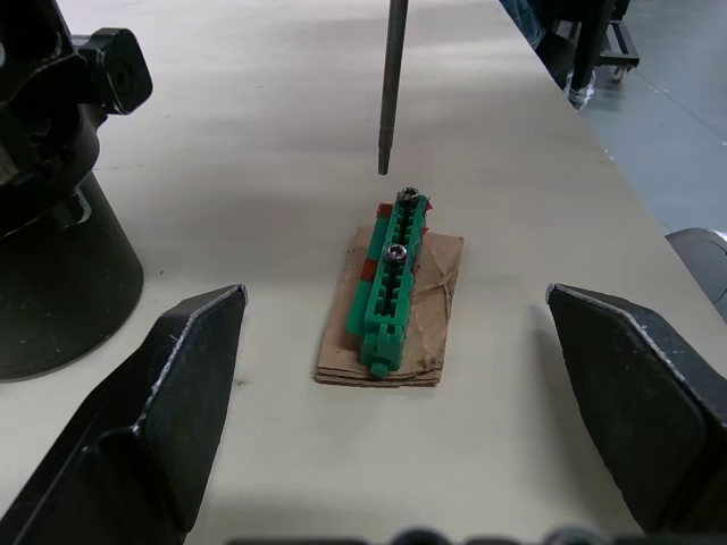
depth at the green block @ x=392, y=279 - 9.9cm.
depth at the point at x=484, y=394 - 9.2cm.
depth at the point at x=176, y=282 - 11.8cm.
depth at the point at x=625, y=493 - 7.3cm.
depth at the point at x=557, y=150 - 15.6cm.
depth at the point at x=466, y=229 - 12.9cm.
